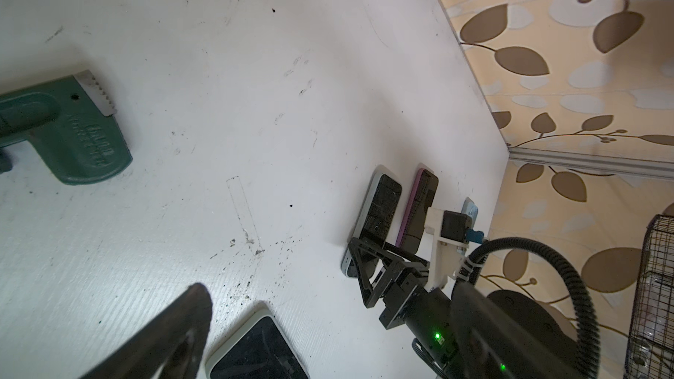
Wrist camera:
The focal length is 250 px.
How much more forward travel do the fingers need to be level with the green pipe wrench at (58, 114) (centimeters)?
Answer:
Looks like 8.0 cm.
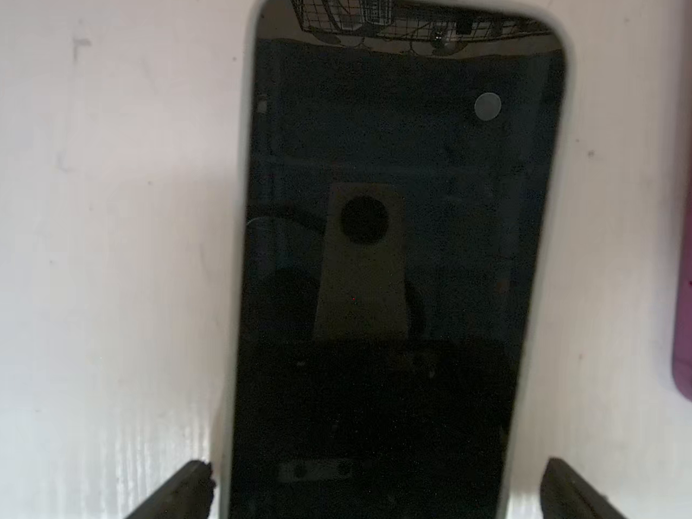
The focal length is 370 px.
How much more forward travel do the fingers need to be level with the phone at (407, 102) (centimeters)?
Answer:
Looks like 2.9 cm.
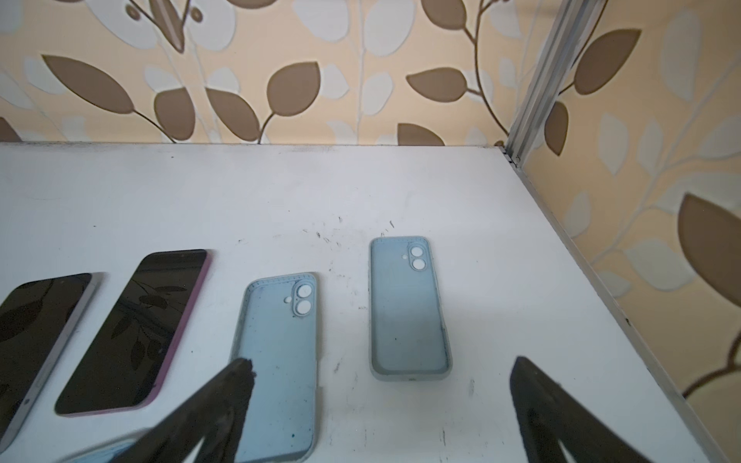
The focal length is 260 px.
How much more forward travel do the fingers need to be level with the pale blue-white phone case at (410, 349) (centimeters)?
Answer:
Looks like 10.3 cm.
